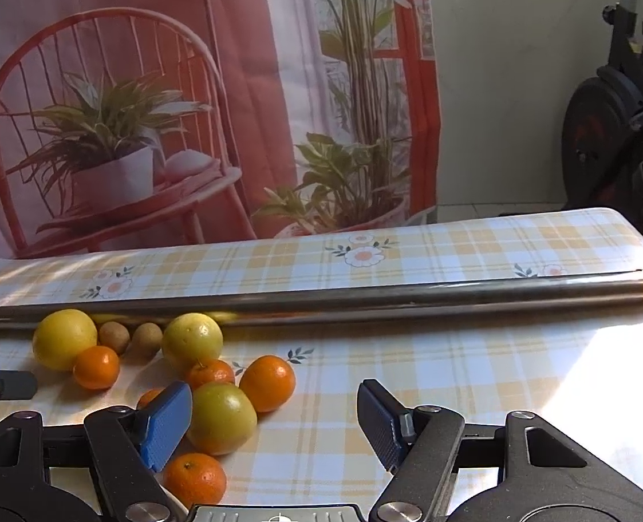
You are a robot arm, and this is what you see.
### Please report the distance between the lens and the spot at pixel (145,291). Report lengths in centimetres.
Around 41 centimetres.

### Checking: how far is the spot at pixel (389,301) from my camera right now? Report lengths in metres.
Around 0.32 metres.

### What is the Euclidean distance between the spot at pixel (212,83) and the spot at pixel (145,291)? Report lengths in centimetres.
Around 41 centimetres.

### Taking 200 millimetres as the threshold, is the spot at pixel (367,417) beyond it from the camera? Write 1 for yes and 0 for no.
0

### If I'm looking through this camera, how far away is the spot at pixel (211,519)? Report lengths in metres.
Around 0.05 metres.

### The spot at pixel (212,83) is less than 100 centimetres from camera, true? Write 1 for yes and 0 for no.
1

